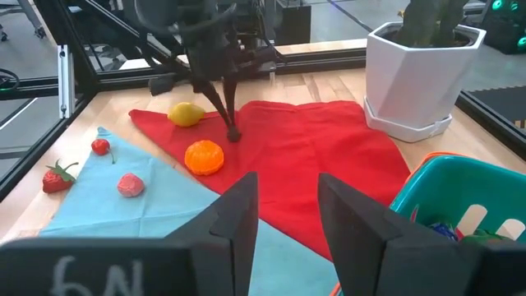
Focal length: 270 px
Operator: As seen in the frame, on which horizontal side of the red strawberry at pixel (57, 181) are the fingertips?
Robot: right
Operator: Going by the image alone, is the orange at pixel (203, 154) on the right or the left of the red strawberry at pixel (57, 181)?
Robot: right
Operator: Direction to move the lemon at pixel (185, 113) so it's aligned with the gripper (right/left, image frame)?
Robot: right
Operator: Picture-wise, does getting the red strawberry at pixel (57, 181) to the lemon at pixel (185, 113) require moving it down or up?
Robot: up
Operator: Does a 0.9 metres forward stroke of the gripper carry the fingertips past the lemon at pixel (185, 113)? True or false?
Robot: true
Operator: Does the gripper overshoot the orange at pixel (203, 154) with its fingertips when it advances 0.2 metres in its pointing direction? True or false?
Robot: false
